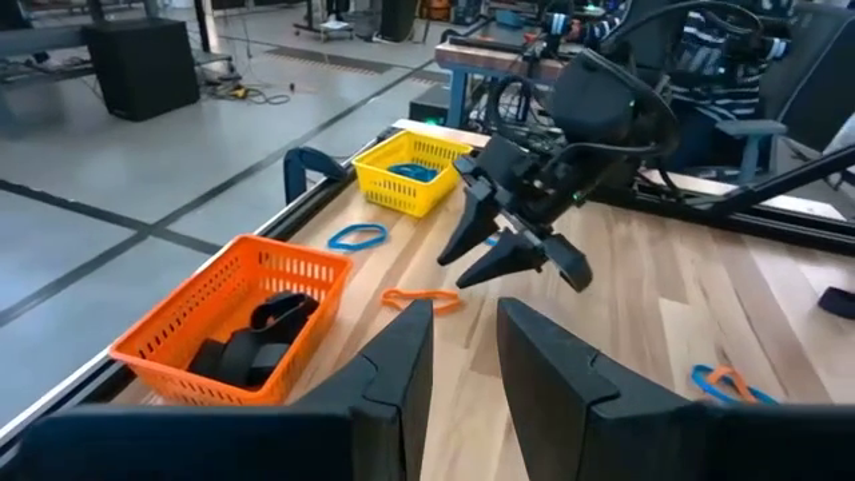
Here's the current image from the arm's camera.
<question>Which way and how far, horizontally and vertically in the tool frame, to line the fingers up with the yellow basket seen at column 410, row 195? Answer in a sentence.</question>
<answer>Move the gripper 3.6 cm to the left and 7.2 cm down.</answer>
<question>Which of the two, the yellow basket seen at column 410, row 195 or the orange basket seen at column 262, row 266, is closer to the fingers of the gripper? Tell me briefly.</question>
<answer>The answer is the orange basket.</answer>
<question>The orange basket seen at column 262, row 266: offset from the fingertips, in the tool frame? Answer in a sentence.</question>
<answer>You'd move 16.7 cm to the left, 10.1 cm down and 27.3 cm forward.</answer>
